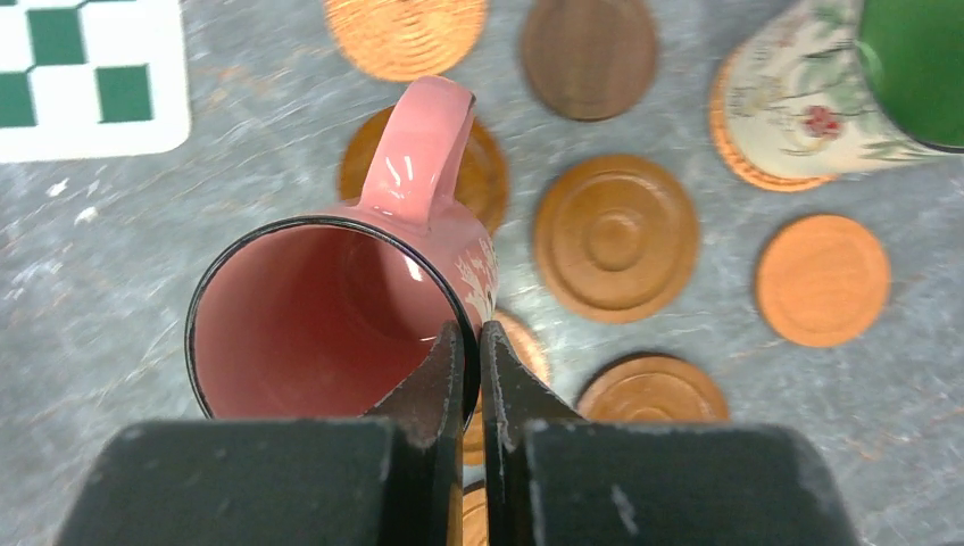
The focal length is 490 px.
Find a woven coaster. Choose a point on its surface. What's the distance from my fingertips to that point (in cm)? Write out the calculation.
Where the fingertips would meet: at (475, 331), depth ≈ 14.9 cm
Woven coaster: at (402, 39), depth ≈ 30.9 cm
Ahead = object depth - fingertip depth = 30.9 - 14.9 = 16.0 cm
Right of the fingertips ≈ -4.7 cm
Down from the fingertips ≈ -16.6 cm
Distance = √(ahead² + right² + down²) = √(16.0² + (-4.7)² + (-16.6)²) = 23.5 cm
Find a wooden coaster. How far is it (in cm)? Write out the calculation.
Position in the image: (824, 266)
Opposite edges: (756, 280), (889, 280)
Size in pixels = 889 - 756 = 133 px
Actual size ≈ 9.3 cm
Distance from the camera = focal length × actual size / size in pixels = 490 × 9.3 / 133 = 34.3 cm
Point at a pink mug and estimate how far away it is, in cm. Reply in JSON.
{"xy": [330, 295], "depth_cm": 18.7}
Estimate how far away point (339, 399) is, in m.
0.175
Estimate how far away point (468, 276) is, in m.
0.142
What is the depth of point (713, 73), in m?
0.320
